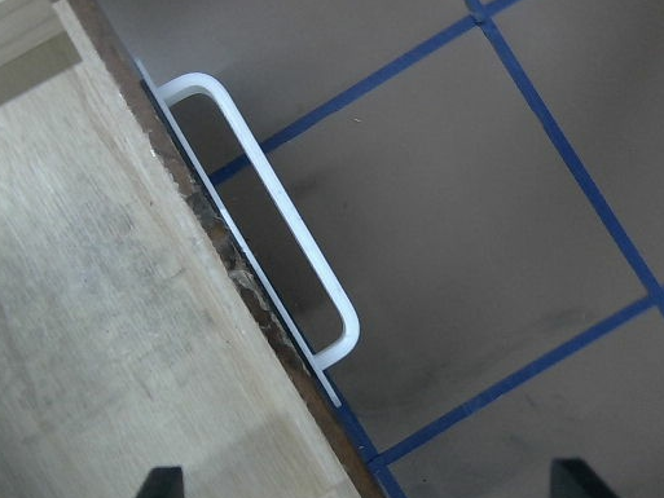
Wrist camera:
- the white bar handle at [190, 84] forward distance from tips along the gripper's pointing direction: 6.1 in
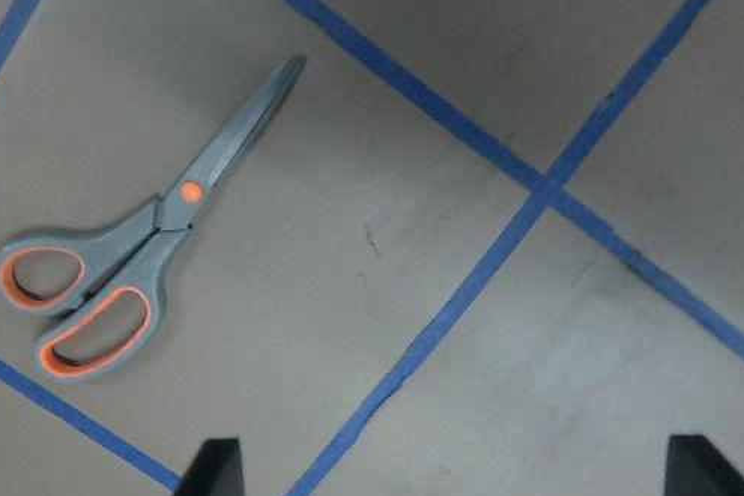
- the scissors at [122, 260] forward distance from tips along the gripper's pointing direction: 6.9 in
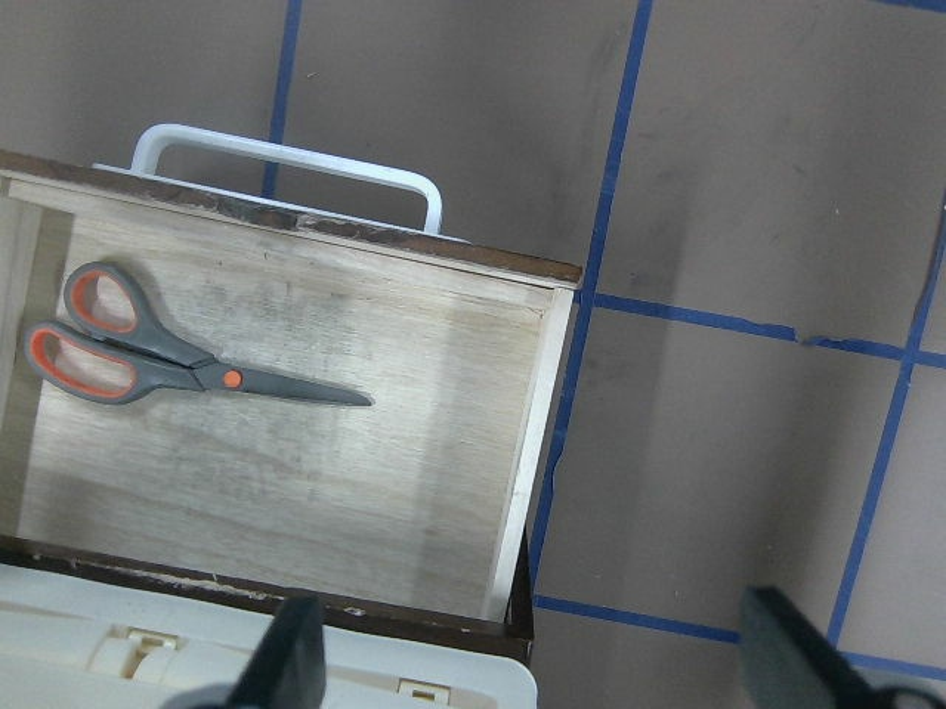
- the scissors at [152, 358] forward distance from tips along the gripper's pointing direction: 9.3 in
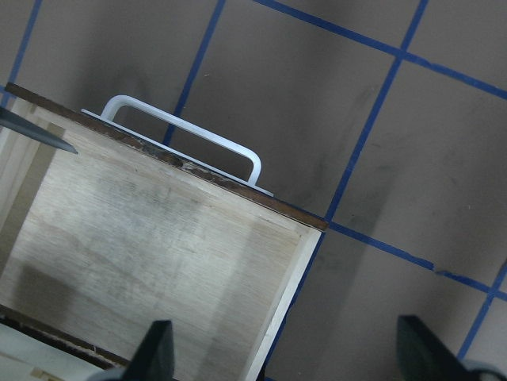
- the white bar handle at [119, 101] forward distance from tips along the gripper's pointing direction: 8.3 in
